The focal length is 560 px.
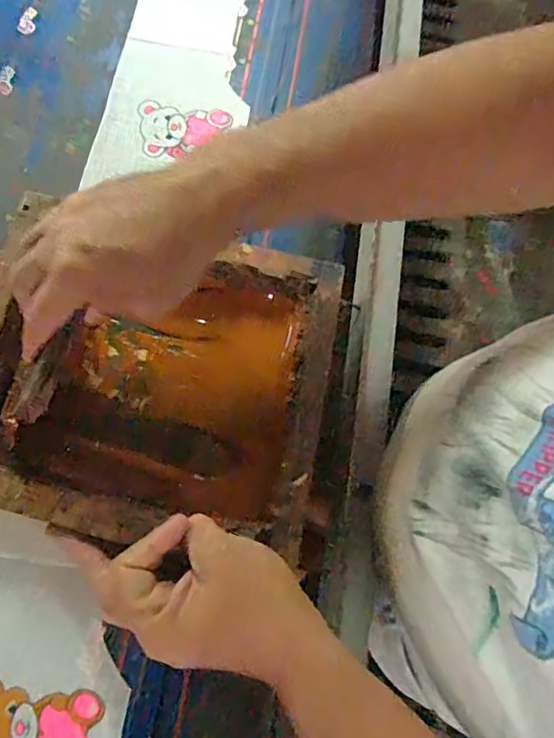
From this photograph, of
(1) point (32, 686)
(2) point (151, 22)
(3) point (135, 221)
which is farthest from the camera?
(2) point (151, 22)

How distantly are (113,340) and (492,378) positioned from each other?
274 mm

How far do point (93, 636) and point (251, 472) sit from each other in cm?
16.1

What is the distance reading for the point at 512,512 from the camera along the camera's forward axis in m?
0.31

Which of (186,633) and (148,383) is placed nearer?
(186,633)

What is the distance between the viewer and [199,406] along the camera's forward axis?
44.6 cm

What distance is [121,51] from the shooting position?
526mm

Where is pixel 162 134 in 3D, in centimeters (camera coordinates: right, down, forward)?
(-11.0, -21.9, 50.4)

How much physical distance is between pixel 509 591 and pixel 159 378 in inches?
10.77

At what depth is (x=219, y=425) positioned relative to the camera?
444mm

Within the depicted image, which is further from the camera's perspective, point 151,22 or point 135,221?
point 151,22

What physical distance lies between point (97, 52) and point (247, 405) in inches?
14.91

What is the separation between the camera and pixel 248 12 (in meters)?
0.56

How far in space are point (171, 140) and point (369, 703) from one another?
0.46 meters

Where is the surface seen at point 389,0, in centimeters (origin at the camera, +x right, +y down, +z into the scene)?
(12.5, -43.1, 66.2)

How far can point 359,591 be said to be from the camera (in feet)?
1.29

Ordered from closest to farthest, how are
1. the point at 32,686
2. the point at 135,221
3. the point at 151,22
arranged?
the point at 135,221, the point at 32,686, the point at 151,22

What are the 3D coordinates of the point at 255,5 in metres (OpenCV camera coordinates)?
(-0.026, -0.377, 0.567)

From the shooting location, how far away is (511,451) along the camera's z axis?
324 millimetres

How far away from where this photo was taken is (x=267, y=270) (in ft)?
1.43

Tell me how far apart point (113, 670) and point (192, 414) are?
18.7 centimetres

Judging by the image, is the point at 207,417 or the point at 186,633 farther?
the point at 207,417

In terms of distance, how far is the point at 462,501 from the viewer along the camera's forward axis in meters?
0.34
